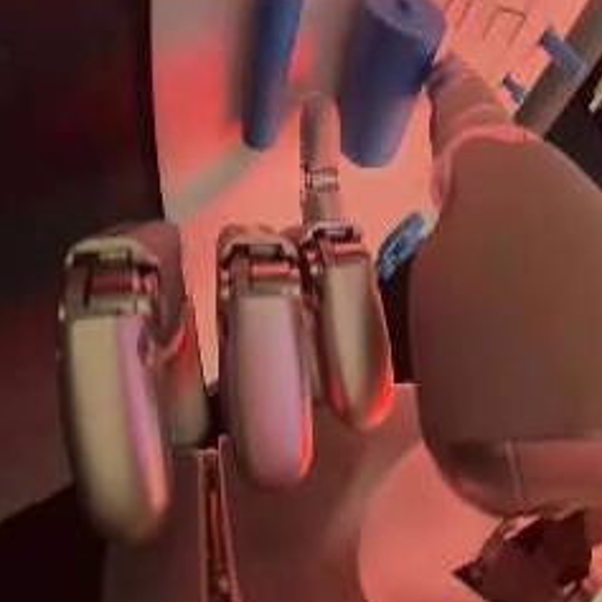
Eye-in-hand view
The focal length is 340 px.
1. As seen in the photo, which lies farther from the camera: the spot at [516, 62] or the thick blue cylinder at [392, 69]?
the spot at [516, 62]
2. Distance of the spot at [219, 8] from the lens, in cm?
about 9 centimeters
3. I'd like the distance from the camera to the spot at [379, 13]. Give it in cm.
about 9 centimeters
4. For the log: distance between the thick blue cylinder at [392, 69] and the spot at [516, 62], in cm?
about 19 centimeters
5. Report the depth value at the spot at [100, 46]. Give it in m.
about 0.08 meters
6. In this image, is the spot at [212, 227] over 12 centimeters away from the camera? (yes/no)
yes
